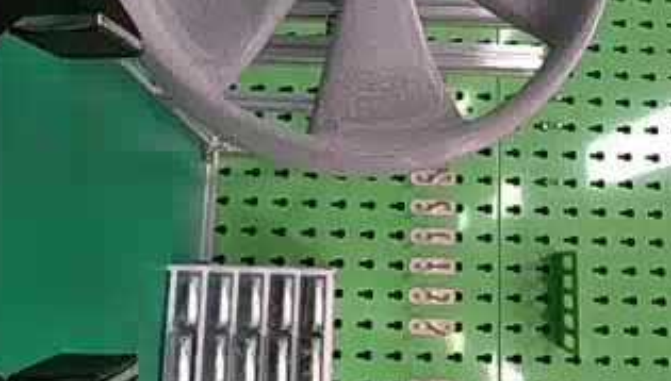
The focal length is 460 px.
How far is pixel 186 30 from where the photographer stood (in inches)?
10.07

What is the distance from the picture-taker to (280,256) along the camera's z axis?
0.78 m

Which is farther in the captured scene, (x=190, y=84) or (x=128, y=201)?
(x=128, y=201)

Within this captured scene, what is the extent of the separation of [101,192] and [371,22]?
34.0 cm

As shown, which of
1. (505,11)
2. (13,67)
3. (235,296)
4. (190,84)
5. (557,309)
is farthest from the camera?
(557,309)

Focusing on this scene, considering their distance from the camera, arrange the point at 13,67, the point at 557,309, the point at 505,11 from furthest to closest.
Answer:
the point at 557,309 > the point at 13,67 > the point at 505,11

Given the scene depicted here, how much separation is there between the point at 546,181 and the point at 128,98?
0.66 m

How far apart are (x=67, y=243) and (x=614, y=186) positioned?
81.1 cm

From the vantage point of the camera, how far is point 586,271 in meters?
0.76

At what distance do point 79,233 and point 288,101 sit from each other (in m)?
0.27

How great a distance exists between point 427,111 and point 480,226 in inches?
22.36

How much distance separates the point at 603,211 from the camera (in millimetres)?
774

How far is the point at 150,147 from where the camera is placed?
1.868ft

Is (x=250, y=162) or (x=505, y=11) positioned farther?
(x=250, y=162)

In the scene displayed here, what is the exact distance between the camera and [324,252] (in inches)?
30.52

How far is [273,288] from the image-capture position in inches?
24.51

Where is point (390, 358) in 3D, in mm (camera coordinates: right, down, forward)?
(92, 278, 746)

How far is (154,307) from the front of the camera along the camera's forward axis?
0.59 m

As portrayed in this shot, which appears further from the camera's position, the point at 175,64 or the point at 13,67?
the point at 13,67

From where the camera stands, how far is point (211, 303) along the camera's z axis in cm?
62.3

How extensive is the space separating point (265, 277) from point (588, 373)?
55.9 cm

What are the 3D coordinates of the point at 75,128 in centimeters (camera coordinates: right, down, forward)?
(-23.1, -5.5, 41.9)

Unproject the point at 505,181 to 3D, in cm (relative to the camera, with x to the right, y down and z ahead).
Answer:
(29.5, -1.5, 78.4)
